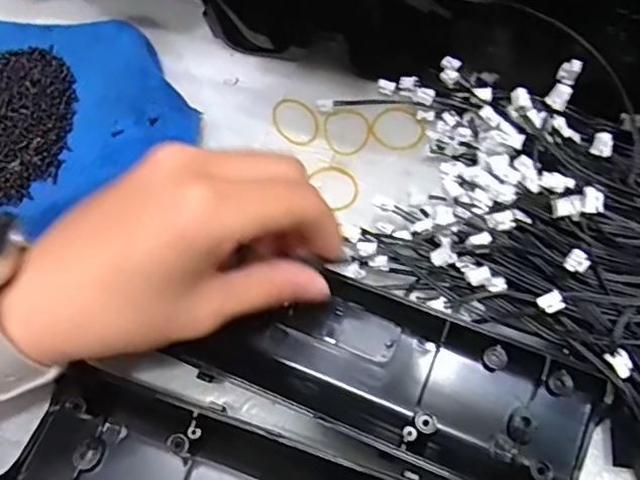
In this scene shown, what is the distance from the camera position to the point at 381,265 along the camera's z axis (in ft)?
0.958

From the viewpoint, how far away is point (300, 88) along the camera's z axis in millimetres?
356

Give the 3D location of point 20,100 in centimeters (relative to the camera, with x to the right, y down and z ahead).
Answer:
(-17.2, -8.0, 33.8)

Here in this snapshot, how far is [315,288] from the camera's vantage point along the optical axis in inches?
9.76

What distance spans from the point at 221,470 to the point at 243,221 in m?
0.131

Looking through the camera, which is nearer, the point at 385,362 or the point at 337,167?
the point at 385,362

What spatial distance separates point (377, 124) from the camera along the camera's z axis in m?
0.344

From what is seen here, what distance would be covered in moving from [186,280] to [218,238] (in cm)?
2.0

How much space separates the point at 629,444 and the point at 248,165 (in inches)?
8.15

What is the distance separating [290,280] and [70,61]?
22.3 centimetres

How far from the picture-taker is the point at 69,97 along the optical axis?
13.75 inches

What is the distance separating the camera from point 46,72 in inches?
13.96

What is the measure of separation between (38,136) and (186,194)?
0.188 meters

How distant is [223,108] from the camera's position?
350mm

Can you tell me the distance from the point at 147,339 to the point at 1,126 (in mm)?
200

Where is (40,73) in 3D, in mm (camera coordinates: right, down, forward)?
(-168, -100, 354)

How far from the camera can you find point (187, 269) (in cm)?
20.1

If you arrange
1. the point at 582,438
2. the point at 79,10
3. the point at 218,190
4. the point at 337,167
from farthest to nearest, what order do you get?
the point at 79,10, the point at 337,167, the point at 582,438, the point at 218,190

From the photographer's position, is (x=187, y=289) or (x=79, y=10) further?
(x=79, y=10)

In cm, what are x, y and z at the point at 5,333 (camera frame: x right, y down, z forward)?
(-10.6, 3.1, 19.8)

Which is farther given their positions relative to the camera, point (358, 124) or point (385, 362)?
point (358, 124)

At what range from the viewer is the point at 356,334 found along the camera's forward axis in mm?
289

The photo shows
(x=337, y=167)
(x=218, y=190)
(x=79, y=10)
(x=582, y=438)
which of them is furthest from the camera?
(x=79, y=10)
